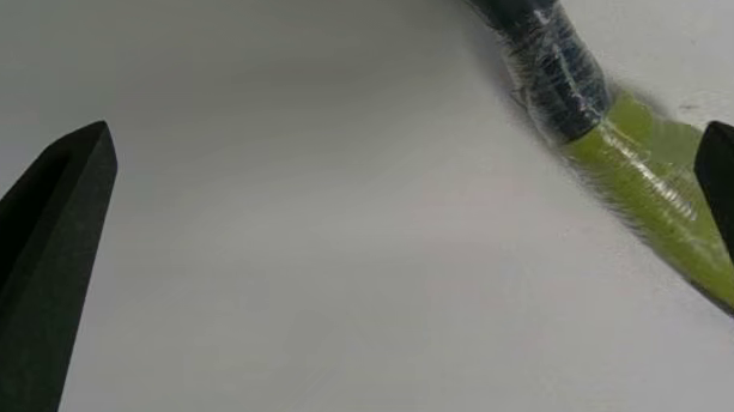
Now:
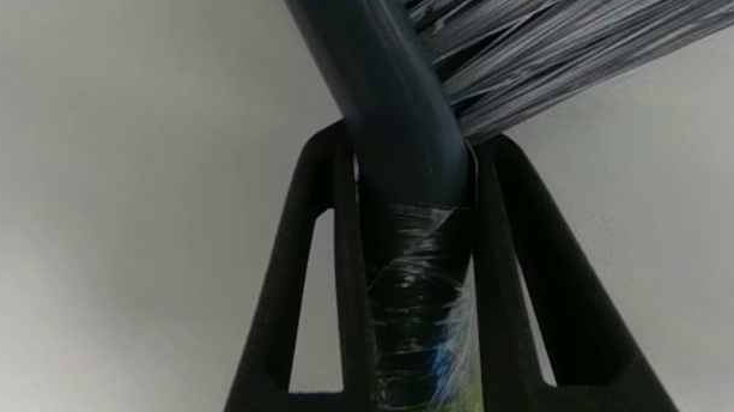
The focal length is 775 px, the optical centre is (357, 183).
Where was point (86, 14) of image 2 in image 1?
[164, 46]
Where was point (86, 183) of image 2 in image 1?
[211, 148]
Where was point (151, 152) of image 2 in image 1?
[241, 111]
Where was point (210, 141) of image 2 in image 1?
[273, 88]
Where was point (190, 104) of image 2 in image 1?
[252, 71]
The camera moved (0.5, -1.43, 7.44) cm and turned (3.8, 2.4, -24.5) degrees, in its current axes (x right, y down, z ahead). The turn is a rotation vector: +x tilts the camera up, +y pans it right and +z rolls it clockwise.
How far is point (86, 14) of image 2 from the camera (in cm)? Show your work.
Same point in image 1: (164, 46)
Lens distortion: small
Corrected for the turn = (164, 46) rotated by (-3.8, -2.4, 24.5) degrees = (196, 22)
Shift in x = 196 - 86 = 110 px
Pixels from centre = 196 - 357 = -161 px
Depth = (focal length × move right - pixels from centre × move ahead) / shift = (775 × 0.5 - (-161) × 7.44) / 110 = (387.5 - (-1197.84)) / 110 = 1585.34 / 110 = 14.4 cm
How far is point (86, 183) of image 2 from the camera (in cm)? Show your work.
Same point in image 1: (211, 148)
Lens distortion: small
Corrected for the turn = (211, 148) rotated by (-3.8, -2.4, 24.5) degrees = (196, 133)
Shift in x = 196 - 86 = 110 px
Pixels from centre = 196 - 357 = -161 px
Depth = (focal length × move right - pixels from centre × move ahead) / shift = (775 × 0.5 - (-161) × 7.44) / 110 = (387.5 - (-1197.84)) / 110 = 1585.34 / 110 = 14.4 cm
